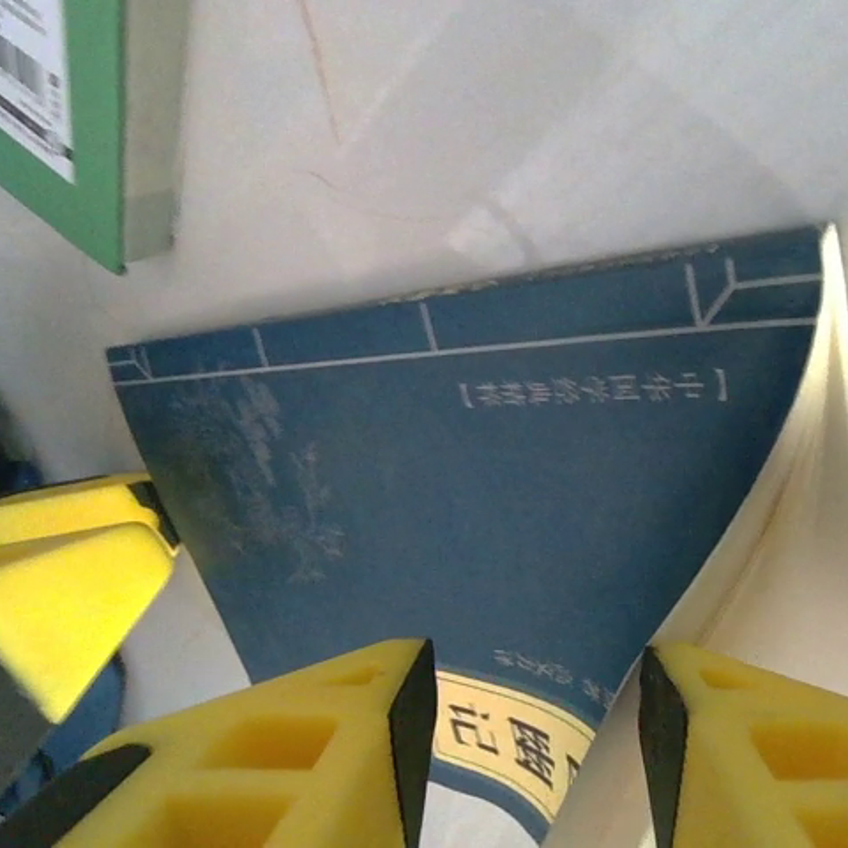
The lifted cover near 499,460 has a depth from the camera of 13.1 cm.
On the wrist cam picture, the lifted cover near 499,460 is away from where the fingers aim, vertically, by 0.7 cm up.
